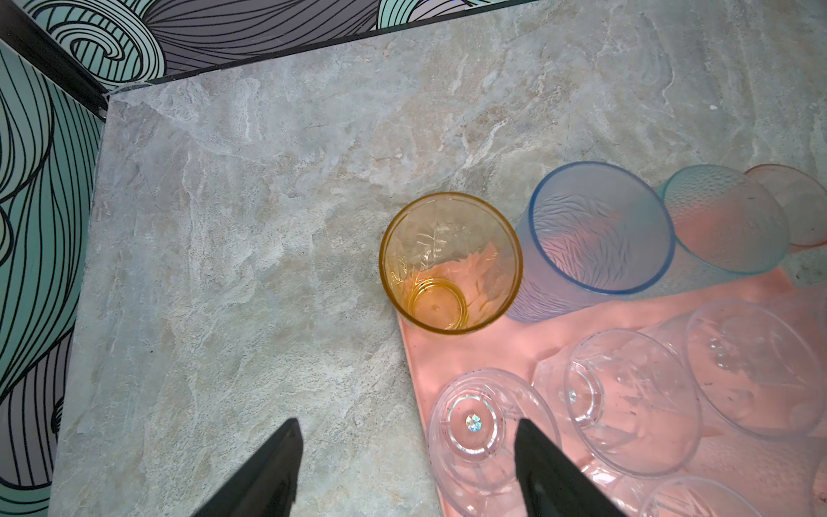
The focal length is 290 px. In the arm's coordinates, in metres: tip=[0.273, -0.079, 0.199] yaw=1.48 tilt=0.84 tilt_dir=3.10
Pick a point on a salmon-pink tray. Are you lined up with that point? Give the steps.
Salmon-pink tray: pixel (509, 345)
Spot straight below the gripper: (418, 398)
Error right in the picture ≈ 0.092 m
Error up in the picture ≈ 0.045 m
Picture right, in the arm's axes = (cos(yaw), sin(yaw)) = (cos(1.48), sin(1.48)) = (0.091, 0.996)
Picture up, in the arm's axes = (-sin(yaw), cos(yaw)) = (-0.996, 0.091)
Move = error right × picture right + error up × picture up = 0.092 × (0.091, 0.996) + 0.045 × (-0.996, 0.091) = (-0.036, 0.096) m
New position = tip + move = (0.273, -0.079) + (-0.036, 0.096) = (0.237, 0.017) m
Length of the move = √((-0.036)² + 0.096²) = 0.103 m
Lined up (within 0.02 m)? 0.103 ≥ 0.02, so no
